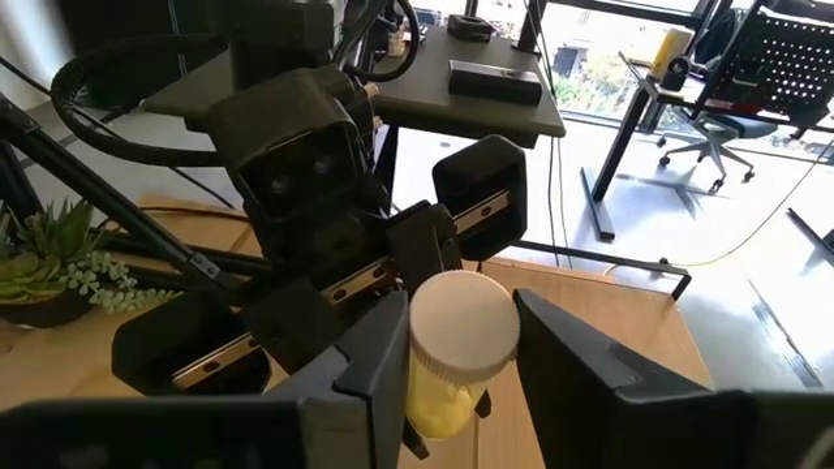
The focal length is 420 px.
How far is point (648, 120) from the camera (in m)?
3.244
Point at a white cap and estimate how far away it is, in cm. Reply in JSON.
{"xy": [464, 314], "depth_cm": 9.8}
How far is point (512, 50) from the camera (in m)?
1.093
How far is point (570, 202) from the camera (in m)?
2.487
